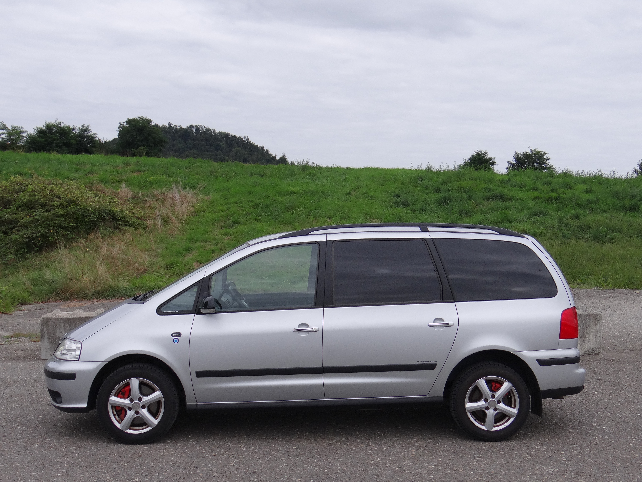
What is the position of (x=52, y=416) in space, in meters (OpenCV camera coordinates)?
(-2.58, 1.69, 5.12)

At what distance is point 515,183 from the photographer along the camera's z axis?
26234 millimetres

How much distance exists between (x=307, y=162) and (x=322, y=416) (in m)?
25.7

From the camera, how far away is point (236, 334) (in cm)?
430

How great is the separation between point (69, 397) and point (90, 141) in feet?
181

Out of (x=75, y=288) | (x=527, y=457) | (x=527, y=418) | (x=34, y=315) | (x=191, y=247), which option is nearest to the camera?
(x=527, y=457)

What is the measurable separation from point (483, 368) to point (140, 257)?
1435 centimetres

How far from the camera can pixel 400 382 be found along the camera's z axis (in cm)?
436

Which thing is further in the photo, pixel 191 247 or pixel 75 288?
pixel 191 247

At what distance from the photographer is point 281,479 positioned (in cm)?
368

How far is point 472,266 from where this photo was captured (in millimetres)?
4641

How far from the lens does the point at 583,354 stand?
7.27m

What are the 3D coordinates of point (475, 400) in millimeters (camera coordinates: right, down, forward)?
(1276, 1322, 4410)

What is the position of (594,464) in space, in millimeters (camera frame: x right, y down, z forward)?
(2010, 1642, 3916)

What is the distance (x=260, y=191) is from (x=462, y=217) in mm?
9202

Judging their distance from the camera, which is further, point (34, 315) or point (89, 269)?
point (89, 269)

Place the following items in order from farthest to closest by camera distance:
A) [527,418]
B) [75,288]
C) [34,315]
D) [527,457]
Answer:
1. [75,288]
2. [34,315]
3. [527,418]
4. [527,457]

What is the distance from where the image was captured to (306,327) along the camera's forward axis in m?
4.31

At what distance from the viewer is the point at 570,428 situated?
473 cm

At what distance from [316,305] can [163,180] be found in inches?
884

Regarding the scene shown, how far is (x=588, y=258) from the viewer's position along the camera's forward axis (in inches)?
625

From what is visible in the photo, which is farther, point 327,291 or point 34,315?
point 34,315

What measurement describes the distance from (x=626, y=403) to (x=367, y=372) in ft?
9.61
